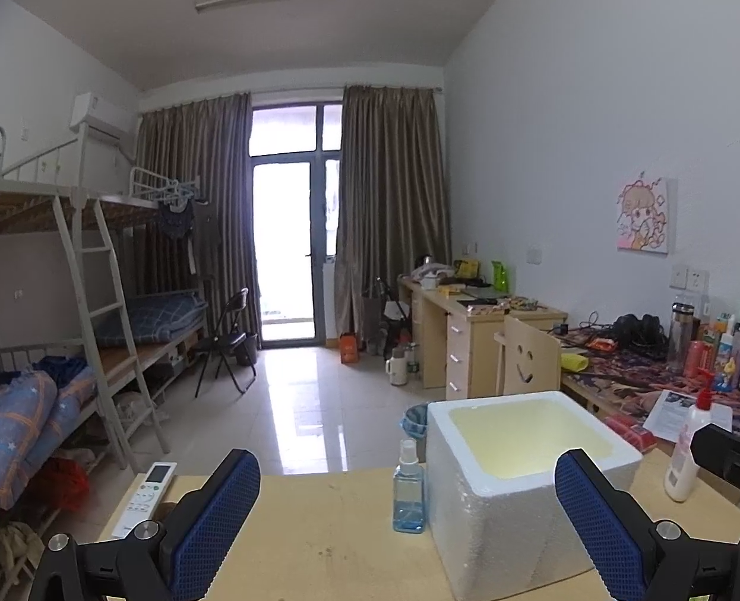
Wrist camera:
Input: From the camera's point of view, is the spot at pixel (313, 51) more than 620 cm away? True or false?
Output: false
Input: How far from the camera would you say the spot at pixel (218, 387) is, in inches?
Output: 107.0 in
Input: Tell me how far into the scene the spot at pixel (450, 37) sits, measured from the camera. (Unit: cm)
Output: 277.3 cm
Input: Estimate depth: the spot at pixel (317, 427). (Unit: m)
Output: 2.090 m
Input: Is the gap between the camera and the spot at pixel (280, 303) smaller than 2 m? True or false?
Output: false
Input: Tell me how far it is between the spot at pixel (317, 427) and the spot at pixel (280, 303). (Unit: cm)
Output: 196.1 cm
